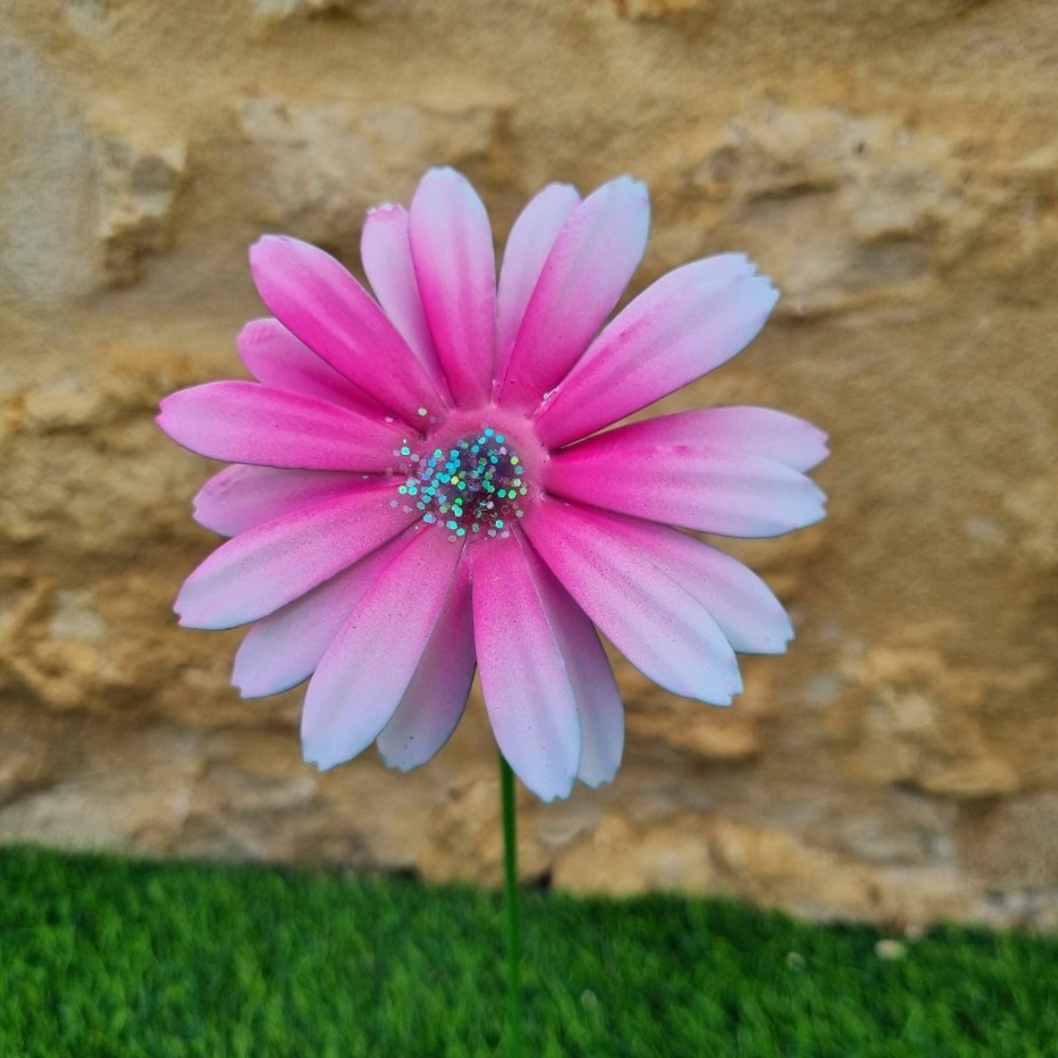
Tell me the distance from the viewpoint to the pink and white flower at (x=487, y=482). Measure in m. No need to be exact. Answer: The camera's distance to the pink and white flower at (x=487, y=482) comes out to 0.34 m.
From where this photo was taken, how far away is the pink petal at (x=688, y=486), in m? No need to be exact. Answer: Along the camera's viewing axis, the pink petal at (x=688, y=486) is 0.33 m out.
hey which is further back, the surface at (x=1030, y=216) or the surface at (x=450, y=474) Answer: Of the surface at (x=1030, y=216) and the surface at (x=450, y=474), the more distant from the viewpoint is the surface at (x=1030, y=216).
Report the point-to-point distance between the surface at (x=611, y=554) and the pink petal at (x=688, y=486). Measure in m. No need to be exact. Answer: As the crow flies, the surface at (x=611, y=554) to the pink petal at (x=688, y=486) is 0.02 m.
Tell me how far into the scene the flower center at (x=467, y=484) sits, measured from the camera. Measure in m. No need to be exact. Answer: In this image, the depth of the flower center at (x=467, y=484) is roughly 0.34 m.
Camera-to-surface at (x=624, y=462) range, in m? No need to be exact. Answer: Judging by eye, the surface at (x=624, y=462) is 0.33 m from the camera.
